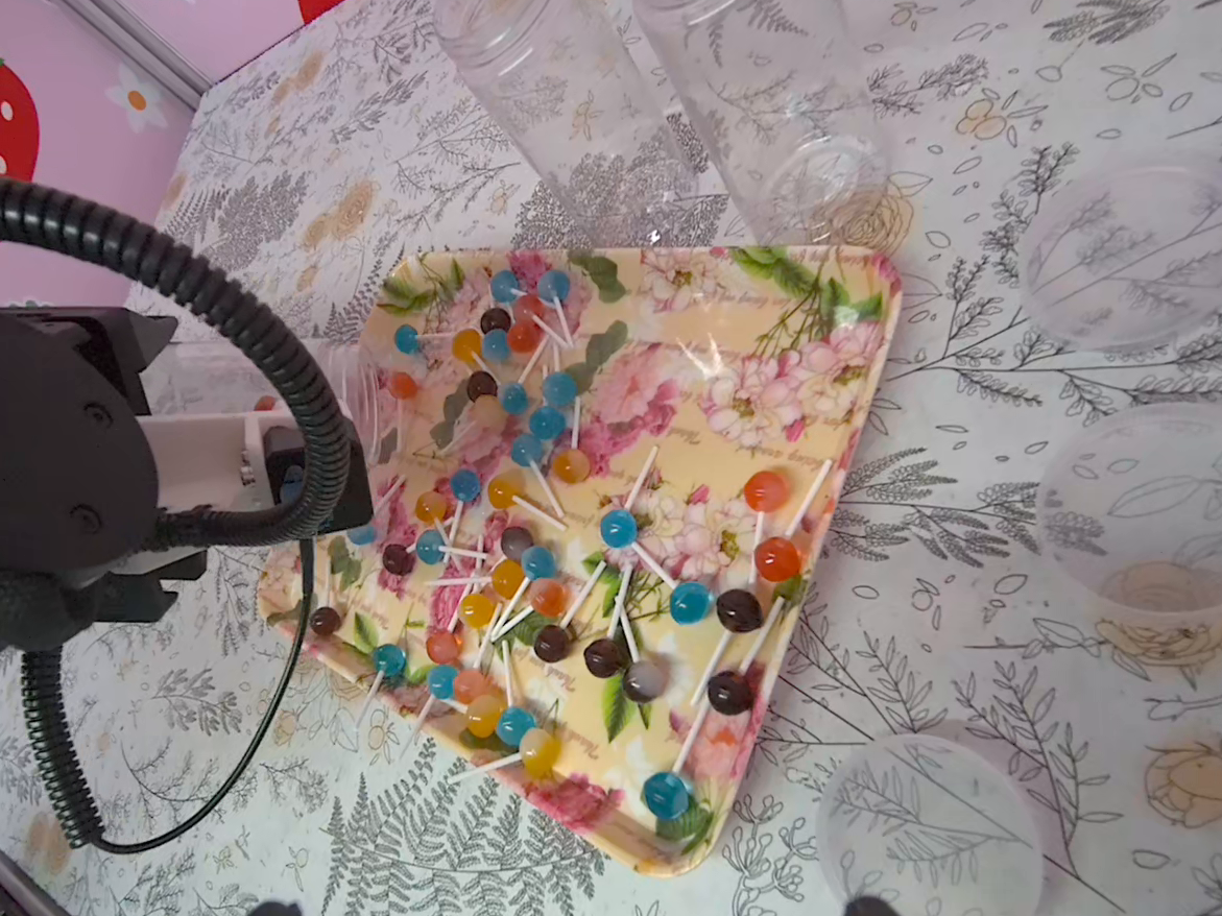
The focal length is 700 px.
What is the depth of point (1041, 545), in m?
0.20
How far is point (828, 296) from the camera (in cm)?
26.5
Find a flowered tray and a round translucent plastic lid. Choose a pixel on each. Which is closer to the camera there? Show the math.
Flowered tray: pixel (725, 358), depth ≈ 28.2 cm
Round translucent plastic lid: pixel (1143, 240), depth ≈ 21.2 cm
Comparison: 21.2 < 28.2
Closer to the camera: round translucent plastic lid
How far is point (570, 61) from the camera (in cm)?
25.3
